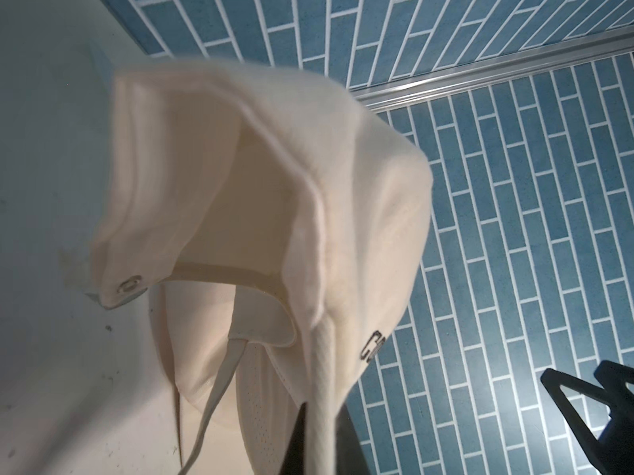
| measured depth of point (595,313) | 19.6 in |
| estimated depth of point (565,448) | 19.0 in |
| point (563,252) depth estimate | 20.0 in |
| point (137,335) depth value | 7.1 in |
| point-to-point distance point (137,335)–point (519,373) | 24.8 in |
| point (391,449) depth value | 19.2 in |
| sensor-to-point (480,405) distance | 19.3 in |
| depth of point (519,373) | 19.4 in |
